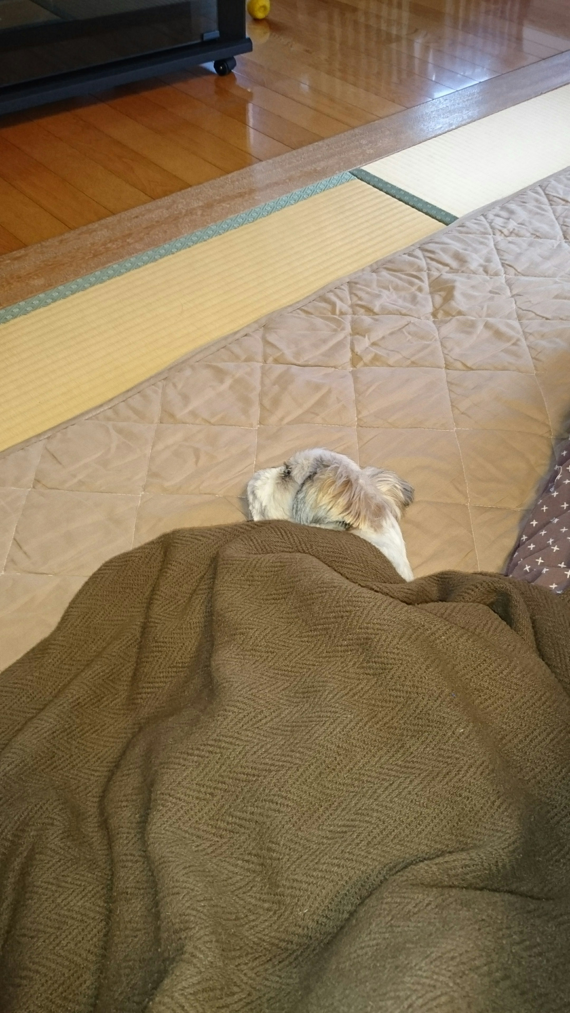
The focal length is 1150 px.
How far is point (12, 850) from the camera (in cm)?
103.2
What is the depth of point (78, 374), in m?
1.599
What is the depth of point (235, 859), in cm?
98.2
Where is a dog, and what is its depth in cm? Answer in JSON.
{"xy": [335, 499], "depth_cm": 125.9}
